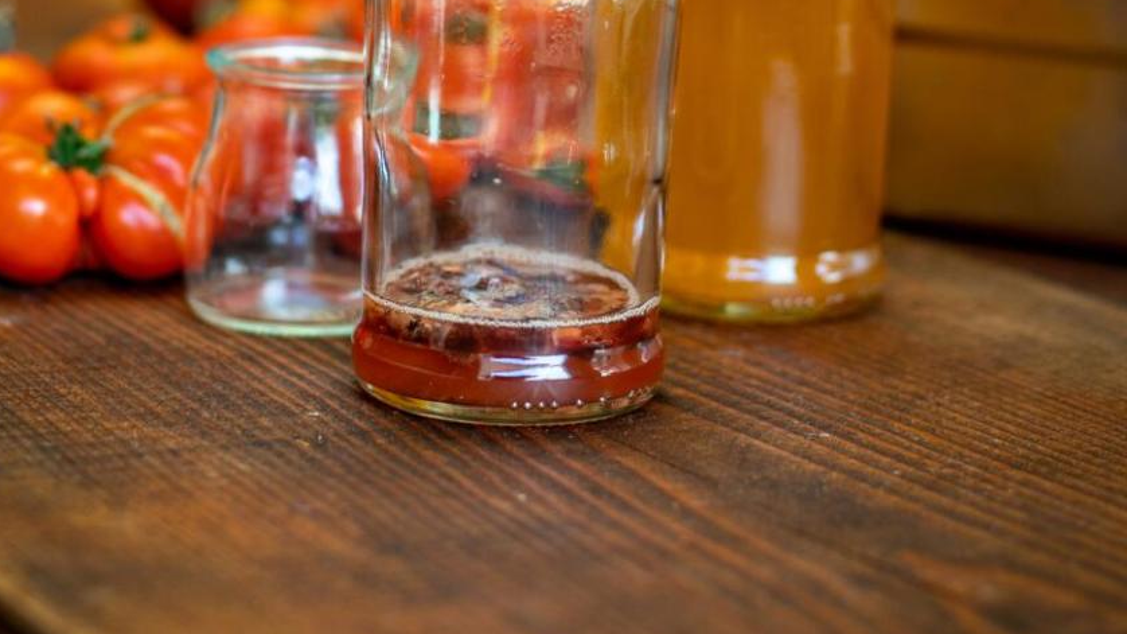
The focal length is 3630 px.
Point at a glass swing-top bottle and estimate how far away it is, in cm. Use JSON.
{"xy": [515, 16], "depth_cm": 91.6}
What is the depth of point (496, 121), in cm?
91.9
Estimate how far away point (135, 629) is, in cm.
77.8
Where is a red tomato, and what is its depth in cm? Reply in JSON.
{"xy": [78, 197], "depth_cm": 103.4}
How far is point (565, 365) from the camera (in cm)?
91.0
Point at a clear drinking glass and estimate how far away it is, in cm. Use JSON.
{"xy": [280, 190], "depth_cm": 101.4}
